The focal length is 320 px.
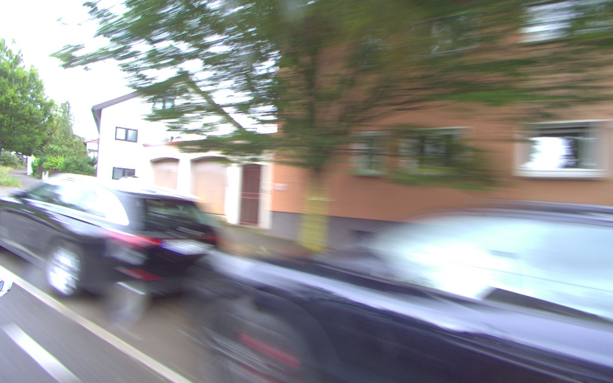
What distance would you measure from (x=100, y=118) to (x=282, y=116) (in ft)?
80.3

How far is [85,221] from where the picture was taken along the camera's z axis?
3.74 metres

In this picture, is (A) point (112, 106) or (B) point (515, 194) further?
(A) point (112, 106)

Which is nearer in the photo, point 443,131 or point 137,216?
point 137,216

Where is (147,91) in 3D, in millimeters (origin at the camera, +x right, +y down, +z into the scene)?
(-2807, -1822, 5499)

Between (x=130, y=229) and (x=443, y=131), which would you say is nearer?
(x=130, y=229)

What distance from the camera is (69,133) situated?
44.9 meters

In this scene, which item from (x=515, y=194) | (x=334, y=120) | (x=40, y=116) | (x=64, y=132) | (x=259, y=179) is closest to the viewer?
(x=334, y=120)

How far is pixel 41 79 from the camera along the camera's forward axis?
67.6 feet

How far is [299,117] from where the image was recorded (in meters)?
4.87

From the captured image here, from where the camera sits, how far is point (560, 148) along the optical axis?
974 centimetres

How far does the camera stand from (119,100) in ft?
70.6

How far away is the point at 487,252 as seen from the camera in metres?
1.64

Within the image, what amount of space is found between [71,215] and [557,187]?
28.6 ft

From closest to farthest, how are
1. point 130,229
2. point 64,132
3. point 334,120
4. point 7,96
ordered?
1. point 130,229
2. point 334,120
3. point 7,96
4. point 64,132

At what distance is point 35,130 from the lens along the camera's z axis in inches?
858

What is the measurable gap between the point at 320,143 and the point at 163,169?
11.1m

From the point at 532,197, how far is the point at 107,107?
24.1 meters

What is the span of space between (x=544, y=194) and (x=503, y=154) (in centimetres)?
116

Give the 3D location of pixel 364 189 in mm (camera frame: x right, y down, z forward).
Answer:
(1557, -294, 8706)

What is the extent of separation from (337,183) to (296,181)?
1.38 m

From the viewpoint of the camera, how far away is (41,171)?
2928cm

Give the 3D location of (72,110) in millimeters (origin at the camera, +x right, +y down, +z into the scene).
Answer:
(-34688, -12655, 46357)
